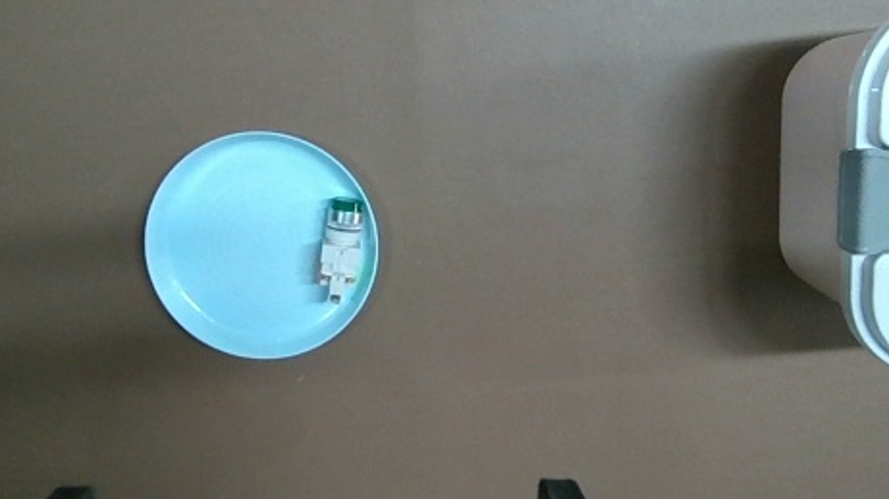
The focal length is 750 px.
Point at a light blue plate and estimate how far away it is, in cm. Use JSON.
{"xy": [240, 209], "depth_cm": 59.9}
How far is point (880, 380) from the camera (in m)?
0.630
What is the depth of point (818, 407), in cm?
63.4
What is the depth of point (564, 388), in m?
0.631
